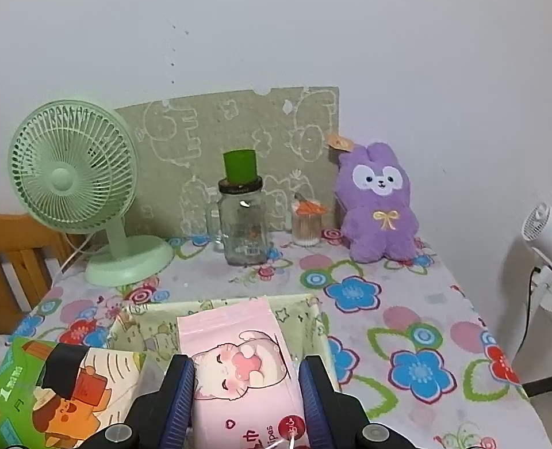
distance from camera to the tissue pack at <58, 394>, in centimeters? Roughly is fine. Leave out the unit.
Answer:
9
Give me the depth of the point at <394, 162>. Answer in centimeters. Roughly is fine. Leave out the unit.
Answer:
62
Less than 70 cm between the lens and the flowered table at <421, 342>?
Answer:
Yes.
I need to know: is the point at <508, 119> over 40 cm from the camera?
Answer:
Yes.
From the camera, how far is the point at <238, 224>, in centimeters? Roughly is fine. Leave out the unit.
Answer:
56
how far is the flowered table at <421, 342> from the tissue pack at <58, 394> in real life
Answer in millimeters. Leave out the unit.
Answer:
404
